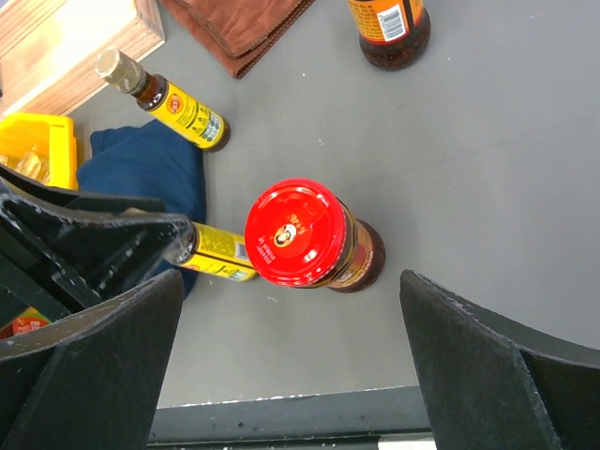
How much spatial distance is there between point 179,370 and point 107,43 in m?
0.430

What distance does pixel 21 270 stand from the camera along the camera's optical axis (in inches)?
7.16

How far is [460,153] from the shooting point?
0.319 m

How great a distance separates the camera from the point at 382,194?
341mm

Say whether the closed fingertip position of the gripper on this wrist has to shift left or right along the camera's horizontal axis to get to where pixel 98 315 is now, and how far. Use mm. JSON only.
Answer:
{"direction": "left", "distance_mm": 48}

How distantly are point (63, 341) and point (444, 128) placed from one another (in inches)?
13.00

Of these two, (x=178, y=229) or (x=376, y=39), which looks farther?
(x=376, y=39)

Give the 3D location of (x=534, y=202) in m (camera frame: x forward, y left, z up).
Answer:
(0.289, -0.186, 0.020)

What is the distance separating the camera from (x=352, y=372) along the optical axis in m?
0.322

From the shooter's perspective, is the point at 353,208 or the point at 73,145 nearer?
the point at 353,208

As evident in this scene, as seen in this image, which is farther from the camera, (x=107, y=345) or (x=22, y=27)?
(x=22, y=27)

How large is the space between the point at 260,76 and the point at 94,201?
258mm

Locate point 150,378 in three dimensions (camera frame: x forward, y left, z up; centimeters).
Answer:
(11.5, 4.7, -4.7)

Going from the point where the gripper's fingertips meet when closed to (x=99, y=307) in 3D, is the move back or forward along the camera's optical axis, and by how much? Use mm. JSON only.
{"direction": "back", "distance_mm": 49}

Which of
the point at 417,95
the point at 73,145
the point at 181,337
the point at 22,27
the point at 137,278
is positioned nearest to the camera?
the point at 137,278

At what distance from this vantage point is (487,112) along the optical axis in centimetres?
31.6

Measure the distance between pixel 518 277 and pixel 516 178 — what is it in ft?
0.265

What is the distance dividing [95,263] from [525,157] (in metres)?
0.327

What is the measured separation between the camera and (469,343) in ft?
0.295

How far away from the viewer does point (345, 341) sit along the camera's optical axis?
329mm

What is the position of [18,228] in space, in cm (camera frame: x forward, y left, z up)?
(18.0, 13.9, 0.0)

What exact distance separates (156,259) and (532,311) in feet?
0.915

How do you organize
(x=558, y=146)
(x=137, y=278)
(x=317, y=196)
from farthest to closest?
(x=558, y=146) → (x=137, y=278) → (x=317, y=196)

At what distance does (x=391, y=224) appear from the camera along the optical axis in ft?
1.090

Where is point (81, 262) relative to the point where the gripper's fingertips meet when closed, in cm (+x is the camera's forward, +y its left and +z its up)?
(6.2, 12.3, 0.0)

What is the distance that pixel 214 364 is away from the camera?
14.96 inches

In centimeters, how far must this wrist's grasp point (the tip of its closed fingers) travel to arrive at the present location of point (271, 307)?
22.6
